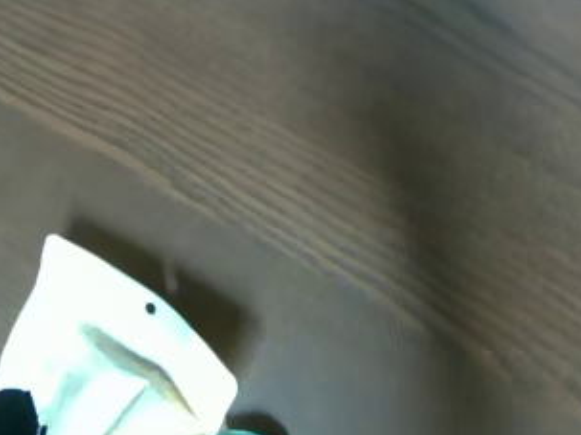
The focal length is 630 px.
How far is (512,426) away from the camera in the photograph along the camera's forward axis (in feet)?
1.361

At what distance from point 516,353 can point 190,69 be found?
30.1 cm

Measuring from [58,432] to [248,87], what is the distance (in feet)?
0.853

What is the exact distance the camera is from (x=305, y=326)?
419 millimetres

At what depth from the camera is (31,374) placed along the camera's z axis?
395mm

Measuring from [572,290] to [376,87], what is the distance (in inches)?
7.76

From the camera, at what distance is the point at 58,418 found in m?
0.368

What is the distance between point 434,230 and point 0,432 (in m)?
0.381

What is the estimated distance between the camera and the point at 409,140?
0.450 meters

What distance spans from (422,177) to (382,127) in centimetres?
4.6

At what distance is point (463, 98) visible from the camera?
1.505 ft

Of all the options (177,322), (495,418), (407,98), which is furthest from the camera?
(407,98)

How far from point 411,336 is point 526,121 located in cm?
17.9

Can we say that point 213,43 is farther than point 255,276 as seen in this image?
Yes

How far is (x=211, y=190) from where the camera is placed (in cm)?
43.4

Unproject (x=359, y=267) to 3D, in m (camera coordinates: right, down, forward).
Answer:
(0.047, 0.034, 0.429)

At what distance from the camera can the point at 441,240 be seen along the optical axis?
43.7 centimetres

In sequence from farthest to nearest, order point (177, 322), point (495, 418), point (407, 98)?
1. point (407, 98)
2. point (495, 418)
3. point (177, 322)

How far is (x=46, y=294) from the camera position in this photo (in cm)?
39.9

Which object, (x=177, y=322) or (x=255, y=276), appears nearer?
(x=177, y=322)

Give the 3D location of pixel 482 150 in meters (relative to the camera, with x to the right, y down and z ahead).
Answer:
(0.138, -0.048, 0.451)

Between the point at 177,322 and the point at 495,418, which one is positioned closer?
the point at 177,322

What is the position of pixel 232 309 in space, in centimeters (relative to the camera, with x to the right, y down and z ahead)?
(-3.9, 6.1, 41.9)
